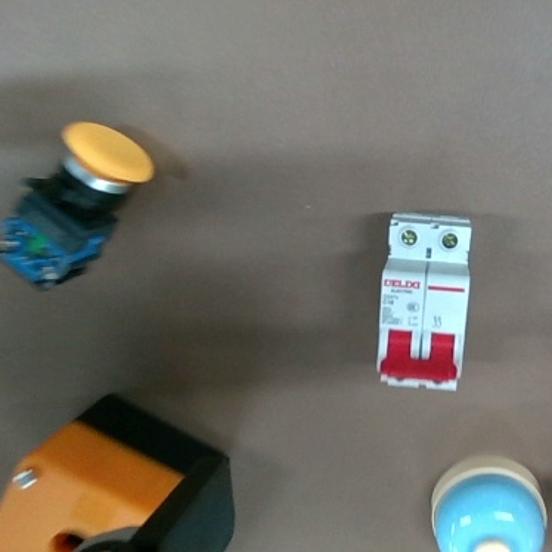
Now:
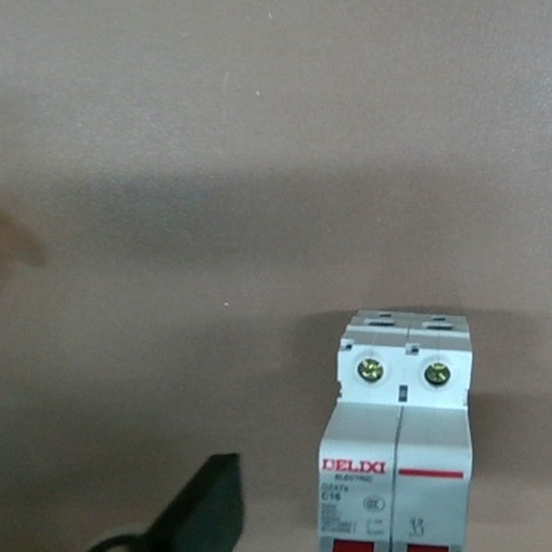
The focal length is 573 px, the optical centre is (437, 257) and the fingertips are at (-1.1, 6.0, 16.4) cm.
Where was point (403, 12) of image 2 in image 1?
[431, 13]
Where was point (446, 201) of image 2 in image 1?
[456, 140]
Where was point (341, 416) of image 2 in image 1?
[392, 263]
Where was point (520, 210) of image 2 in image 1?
[505, 146]
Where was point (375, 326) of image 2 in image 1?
[410, 217]
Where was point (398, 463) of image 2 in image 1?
[427, 282]
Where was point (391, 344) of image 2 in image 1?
[422, 222]
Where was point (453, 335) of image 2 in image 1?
[460, 221]
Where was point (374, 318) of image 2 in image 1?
[408, 214]
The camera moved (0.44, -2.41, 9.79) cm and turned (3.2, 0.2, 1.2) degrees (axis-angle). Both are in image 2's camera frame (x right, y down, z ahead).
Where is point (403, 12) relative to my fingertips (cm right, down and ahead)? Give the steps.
Match in image 1: (431, 13)
Lens distortion: small
Without the rotation = (431, 13) rotated by (-3.2, -0.2, -1.2) degrees = (424, 50)
Parallax in y = 50 − 12 = 38 px
Pixels from centre = 50 − 257 = -207 px
Depth = (focal length × move down − pixels from centre × move ahead) ÷ parallax = (573 × (-2.41) − (-207) × 9.79) ÷ 38 = (-1380.93 − (-2026.53)) ÷ 38 = 645.6 ÷ 38 = 17.0 cm
Right of the camera = (x − centre x) × depth ÷ focal length = (403 − 437) × 17.0 ÷ 573 = -1.0 cm
Down from the camera = (y − centre y) × depth ÷ focal length = (12 − 257) × 17.0 ÷ 573 = -7.3 cm
From the fingertips = (right, down, depth) − fingertips = (-1.0, -7.3, 17.0) − (-1.1, 6.0, 16.4) = (0.1, -13.3, 0.6) cm
Would closing now pinch that exact spot? no
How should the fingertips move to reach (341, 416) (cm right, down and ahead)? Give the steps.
Match in image 1: (392, 263)
Lens distortion: small
Without the rotation = (392, 263) rotated by (-3.2, -0.2, -1.2) degrees = (390, 296)
Parallax in y = 296 − 416 = -120 px
Pixels from centre = 296 − 257 = 39 px
Depth = (focal length × move down − pixels from centre × move ahead) ÷ parallax = (573 × (-2.41) − 39 × 9.79) ÷ (-120) = (-1380.93 − 381.81) ÷ (-120) = -1762.74 ÷ (-120) = 14.7 cm
Right of the camera = (x − centre x) × depth ÷ focal length = (341 − 437) × 14.7 ÷ 573 = -2.5 cm
Down from the camera = (y − centre y) × depth ÷ focal length = (416 − 257) × 14.7 ÷ 573 = 4.1 cm
From the fingertips = (right, down, depth) − fingertips = (-2.5, 4.1, 14.7) − (-1.1, 6.0, 16.4) = (-1.4, -1.9, -1.7) cm
Would closing now pinch that exact spot? no
